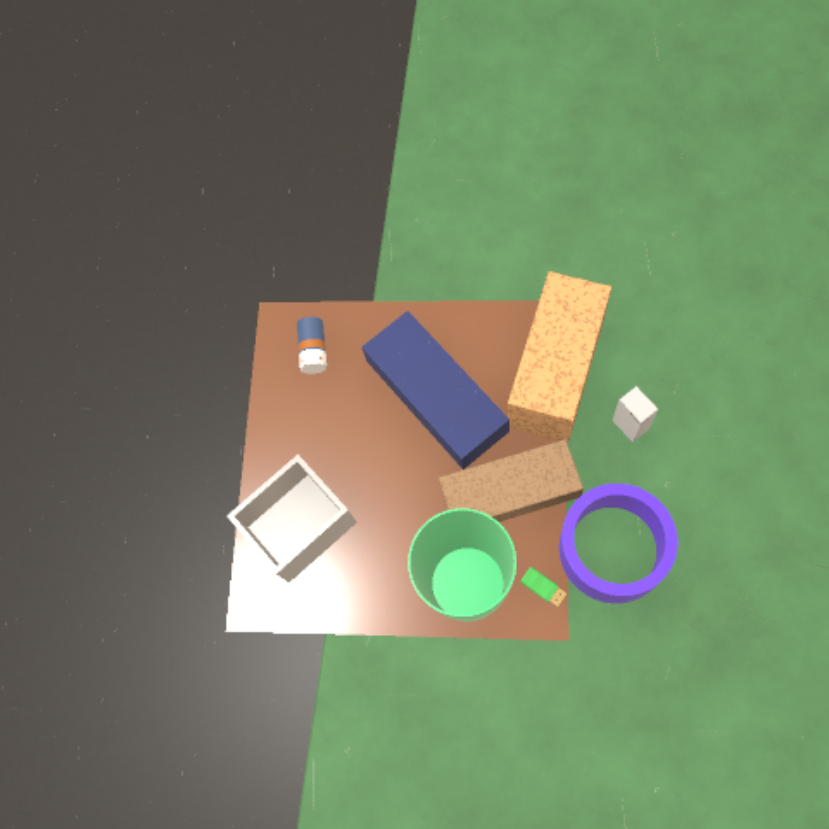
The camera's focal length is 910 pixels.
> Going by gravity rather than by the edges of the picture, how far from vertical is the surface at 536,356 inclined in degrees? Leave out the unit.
90
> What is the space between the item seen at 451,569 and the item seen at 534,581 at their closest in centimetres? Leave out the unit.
1.3
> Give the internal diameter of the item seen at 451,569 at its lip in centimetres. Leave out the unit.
8.1
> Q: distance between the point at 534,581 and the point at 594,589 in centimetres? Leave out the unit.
6.3
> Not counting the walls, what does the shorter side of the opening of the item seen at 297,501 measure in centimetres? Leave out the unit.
6.0
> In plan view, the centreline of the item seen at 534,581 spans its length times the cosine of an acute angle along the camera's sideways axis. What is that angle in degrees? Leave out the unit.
37
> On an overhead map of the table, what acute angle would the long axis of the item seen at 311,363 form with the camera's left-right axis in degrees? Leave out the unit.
83
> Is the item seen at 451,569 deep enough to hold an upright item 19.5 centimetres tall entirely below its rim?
no
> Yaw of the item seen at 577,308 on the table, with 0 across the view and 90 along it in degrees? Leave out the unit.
72
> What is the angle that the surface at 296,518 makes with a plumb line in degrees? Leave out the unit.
90
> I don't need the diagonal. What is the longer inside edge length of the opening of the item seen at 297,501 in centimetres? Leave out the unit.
7.3
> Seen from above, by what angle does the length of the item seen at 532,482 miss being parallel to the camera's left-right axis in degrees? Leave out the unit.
16
